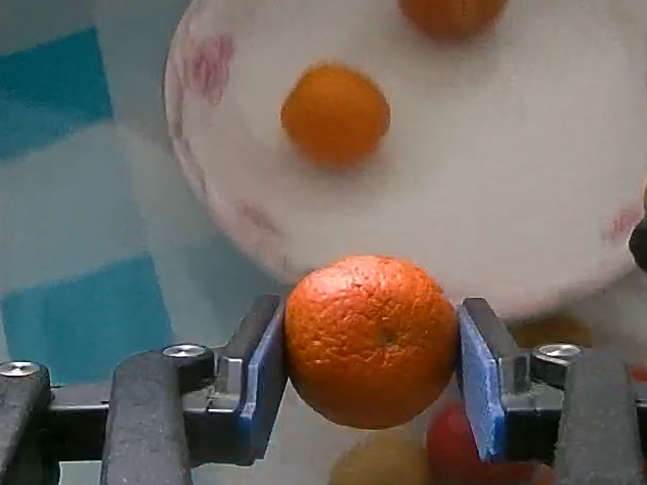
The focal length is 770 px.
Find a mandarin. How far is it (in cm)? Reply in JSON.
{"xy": [370, 328], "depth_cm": 13.6}
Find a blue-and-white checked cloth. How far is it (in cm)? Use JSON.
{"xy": [40, 223], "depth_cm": 24.6}
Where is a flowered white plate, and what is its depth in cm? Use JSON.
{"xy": [523, 144], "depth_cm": 26.1}
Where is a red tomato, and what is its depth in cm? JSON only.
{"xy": [456, 463], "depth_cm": 18.3}
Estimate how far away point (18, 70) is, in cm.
28.6
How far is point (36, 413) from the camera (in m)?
0.087
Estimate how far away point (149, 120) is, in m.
0.273
